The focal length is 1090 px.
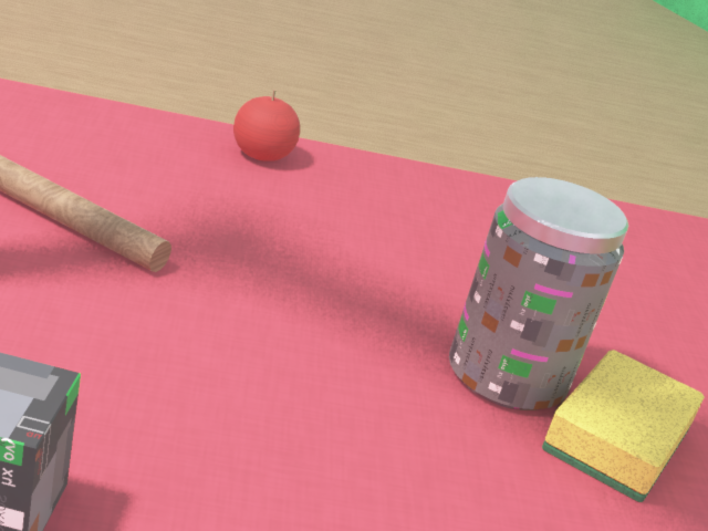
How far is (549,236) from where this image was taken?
68.1cm

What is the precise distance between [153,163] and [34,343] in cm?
29.7

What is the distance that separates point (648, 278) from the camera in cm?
96.9

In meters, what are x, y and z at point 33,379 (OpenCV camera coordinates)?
(-0.159, 0.057, 0.534)

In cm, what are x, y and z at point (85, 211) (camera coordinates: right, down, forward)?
(-19.9, -4.0, 79.9)

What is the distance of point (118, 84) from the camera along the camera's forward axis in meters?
2.883

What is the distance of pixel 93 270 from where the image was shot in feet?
2.544

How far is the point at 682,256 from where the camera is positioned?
1026mm

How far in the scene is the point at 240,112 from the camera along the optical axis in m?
0.979

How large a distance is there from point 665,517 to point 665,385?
106 millimetres

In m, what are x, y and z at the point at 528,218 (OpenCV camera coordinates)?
(0.109, -0.029, 0.686)

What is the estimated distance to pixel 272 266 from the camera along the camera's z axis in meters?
0.839

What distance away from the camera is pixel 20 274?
0.749 m

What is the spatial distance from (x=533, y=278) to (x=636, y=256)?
13.52 inches

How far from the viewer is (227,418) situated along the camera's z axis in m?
0.666

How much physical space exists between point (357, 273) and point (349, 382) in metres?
0.149
